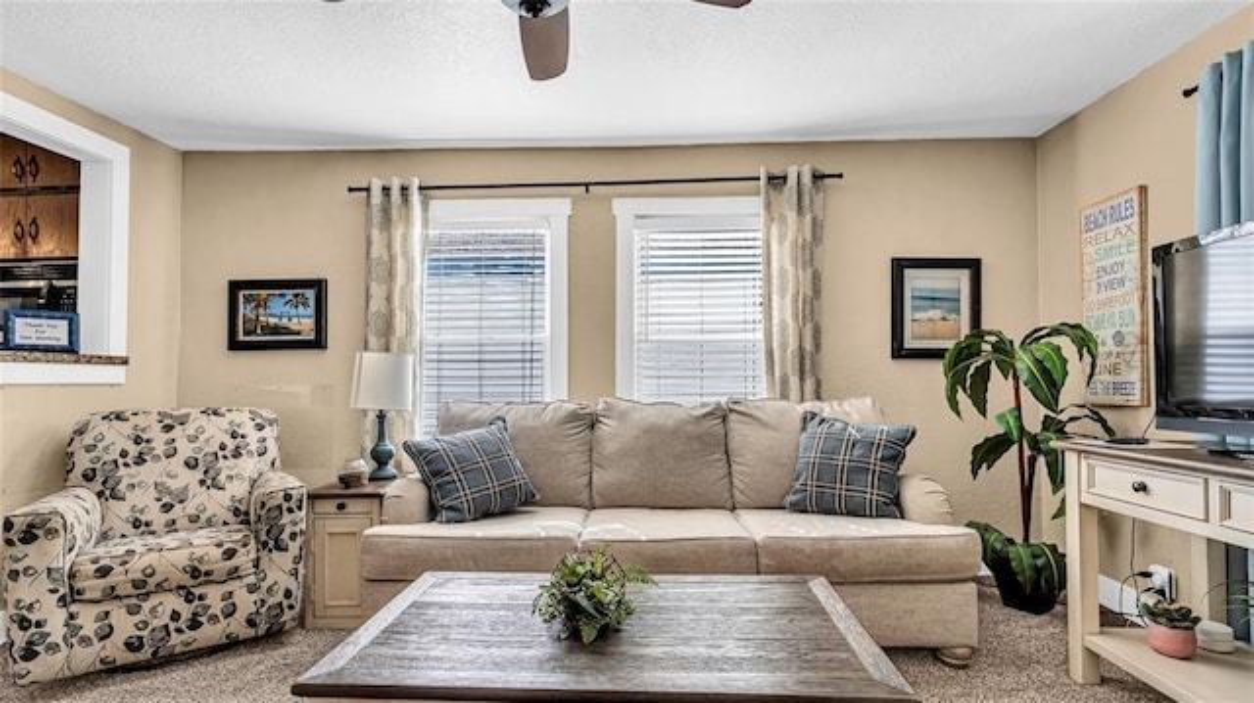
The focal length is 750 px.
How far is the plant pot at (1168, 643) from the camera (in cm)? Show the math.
Edges: (1146, 637), (1197, 645)
Physical size ≈ 16.6 cm
Apparent size = √((1197 - 1146)² + (645 - 637)²) = 52 px
Depth = focal length × physical size / apparent size = 750 × 16.6 / 52 = 239.4 cm
